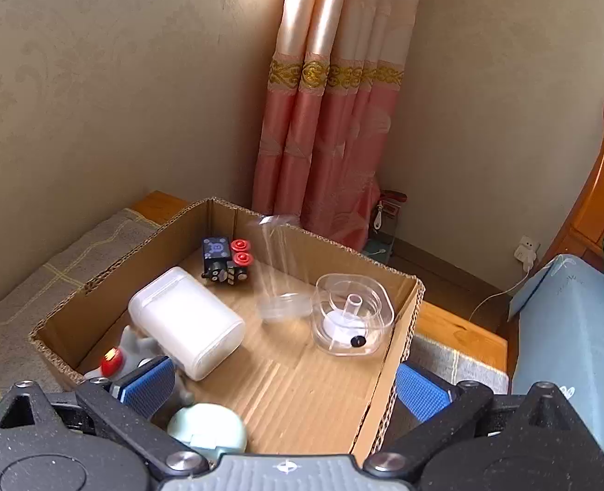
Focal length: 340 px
### Is the dark cube toy or the spot at (478, 240) the nearer one? Answer none if you can't see it.
The dark cube toy

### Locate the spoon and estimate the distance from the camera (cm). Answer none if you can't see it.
none

### Give me the range from the camera to the grey toy. Answer none if you can't see it.
Around 19.2 centimetres

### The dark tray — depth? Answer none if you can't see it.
none

### Find a white container and give the pixel. Answer none if you can't see it.
(186, 320)

